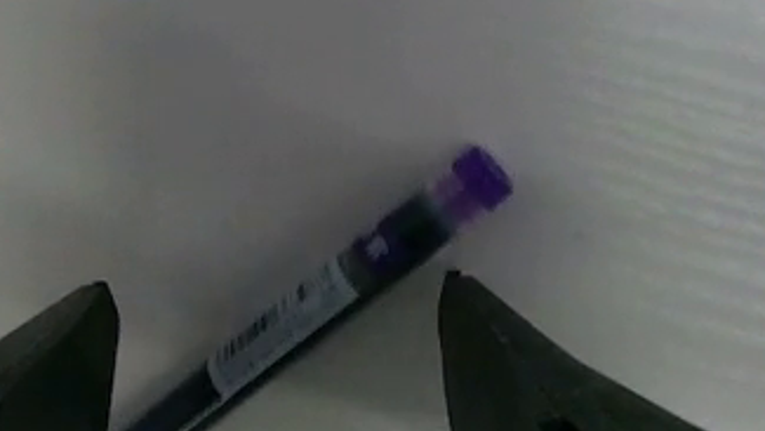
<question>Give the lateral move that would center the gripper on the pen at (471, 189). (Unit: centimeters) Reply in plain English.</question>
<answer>To line the gripper up with the pen at (471, 189), it needs to move 3.0 centimeters right.</answer>
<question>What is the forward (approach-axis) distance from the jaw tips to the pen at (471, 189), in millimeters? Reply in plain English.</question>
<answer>The gripper's remaining advance to be level with the pen at (471, 189) is 8 millimeters.</answer>
